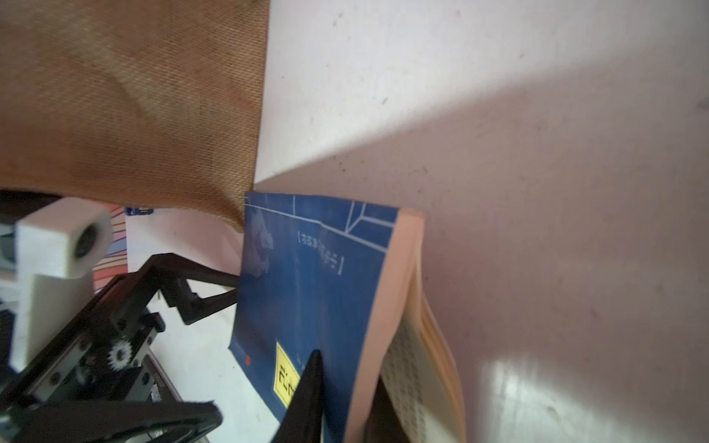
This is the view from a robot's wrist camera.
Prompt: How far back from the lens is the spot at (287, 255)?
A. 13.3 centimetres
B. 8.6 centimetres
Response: A. 13.3 centimetres

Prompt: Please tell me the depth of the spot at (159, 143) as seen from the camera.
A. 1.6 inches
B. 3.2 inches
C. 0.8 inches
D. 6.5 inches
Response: D. 6.5 inches

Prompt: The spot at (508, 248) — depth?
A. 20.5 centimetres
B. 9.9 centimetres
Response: B. 9.9 centimetres

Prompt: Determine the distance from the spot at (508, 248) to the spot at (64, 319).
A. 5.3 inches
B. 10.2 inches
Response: B. 10.2 inches

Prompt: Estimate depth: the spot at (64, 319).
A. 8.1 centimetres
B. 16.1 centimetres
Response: B. 16.1 centimetres

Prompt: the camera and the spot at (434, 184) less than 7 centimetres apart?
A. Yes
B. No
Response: B. No

